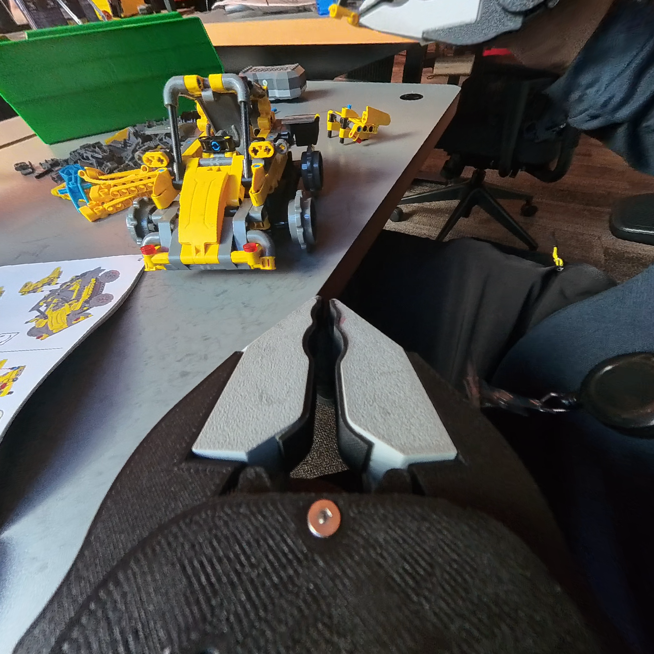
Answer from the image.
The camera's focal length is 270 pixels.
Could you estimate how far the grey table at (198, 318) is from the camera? About 171 mm.
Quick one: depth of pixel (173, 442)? About 66 mm.
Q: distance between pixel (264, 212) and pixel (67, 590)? About 175 mm.
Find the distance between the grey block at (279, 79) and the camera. About 419 mm.
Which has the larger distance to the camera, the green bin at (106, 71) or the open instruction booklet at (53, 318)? The green bin.
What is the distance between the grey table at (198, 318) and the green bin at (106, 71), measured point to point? About 454 mm.
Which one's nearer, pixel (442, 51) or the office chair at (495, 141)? Pixel (442, 51).
